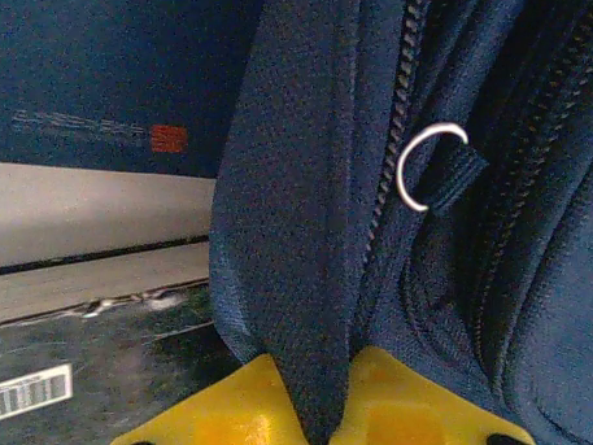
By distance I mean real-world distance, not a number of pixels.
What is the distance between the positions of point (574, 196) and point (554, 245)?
1.3cm

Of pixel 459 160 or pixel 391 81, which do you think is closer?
pixel 391 81

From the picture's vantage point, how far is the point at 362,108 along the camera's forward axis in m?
0.09

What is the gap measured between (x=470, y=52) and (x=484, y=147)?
2.8 cm

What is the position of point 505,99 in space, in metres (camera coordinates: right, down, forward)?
(0.050, -0.029, 0.118)

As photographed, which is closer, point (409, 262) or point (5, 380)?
point (5, 380)

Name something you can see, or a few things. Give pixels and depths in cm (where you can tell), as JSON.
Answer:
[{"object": "book", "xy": [94, 26], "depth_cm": 8.7}, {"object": "bag", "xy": [520, 219], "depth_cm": 12.1}, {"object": "zip ring", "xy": [428, 169]}]

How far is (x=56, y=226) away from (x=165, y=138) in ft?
0.10

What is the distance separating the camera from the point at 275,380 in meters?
0.08

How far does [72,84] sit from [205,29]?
27 millimetres

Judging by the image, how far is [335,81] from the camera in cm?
7.5

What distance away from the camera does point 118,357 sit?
0.12 meters

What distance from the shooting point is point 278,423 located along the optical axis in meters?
0.07

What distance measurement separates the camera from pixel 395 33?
0.08m

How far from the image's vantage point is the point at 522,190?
0.388 ft

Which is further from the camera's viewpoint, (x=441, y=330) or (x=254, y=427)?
(x=441, y=330)

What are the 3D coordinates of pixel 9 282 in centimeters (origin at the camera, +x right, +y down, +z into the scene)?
(-5.9, 1.2, 10.8)

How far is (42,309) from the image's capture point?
0.10 metres
